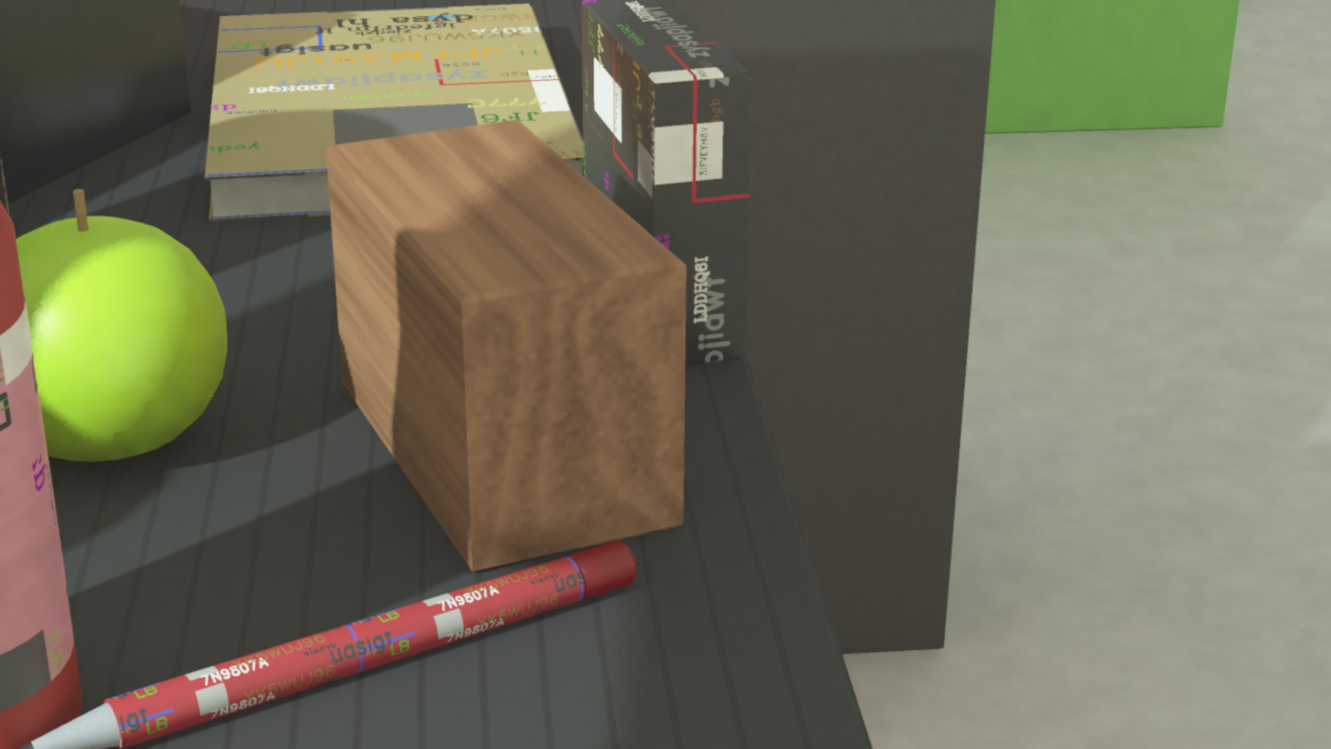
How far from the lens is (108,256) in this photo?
0.49 m

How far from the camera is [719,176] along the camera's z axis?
0.55 metres

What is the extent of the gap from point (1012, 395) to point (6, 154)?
2.04 m

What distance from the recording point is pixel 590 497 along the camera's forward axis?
47.7 cm

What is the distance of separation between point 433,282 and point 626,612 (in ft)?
0.28

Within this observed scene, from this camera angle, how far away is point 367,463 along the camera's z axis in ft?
1.71

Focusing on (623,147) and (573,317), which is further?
(623,147)

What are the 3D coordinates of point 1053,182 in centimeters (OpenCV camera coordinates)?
(62.2, -30.9, 328.0)

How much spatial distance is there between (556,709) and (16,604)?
11.0 centimetres

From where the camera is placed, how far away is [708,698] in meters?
0.43

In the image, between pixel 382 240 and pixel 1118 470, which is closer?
pixel 382 240

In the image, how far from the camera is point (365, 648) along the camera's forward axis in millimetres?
432

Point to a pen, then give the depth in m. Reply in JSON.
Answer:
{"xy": [343, 651], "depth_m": 0.430}

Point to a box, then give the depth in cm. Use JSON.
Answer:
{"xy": [674, 152], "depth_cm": 54.2}

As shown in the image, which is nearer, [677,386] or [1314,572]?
[677,386]

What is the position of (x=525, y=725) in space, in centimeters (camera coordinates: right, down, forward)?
(-2.9, 7.2, 42.1)

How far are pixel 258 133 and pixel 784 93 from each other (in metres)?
1.14

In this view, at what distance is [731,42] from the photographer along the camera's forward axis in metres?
1.77

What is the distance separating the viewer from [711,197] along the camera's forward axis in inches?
21.69
